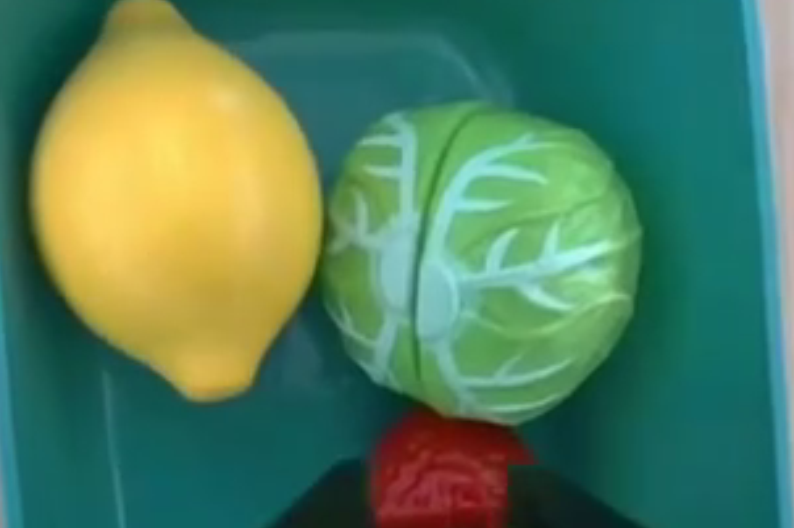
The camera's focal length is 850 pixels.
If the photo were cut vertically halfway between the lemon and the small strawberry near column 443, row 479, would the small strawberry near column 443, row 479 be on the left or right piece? Right.
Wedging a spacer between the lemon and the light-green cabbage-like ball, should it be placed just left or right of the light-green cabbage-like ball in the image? Left.
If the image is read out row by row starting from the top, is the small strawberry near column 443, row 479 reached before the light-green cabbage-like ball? No.
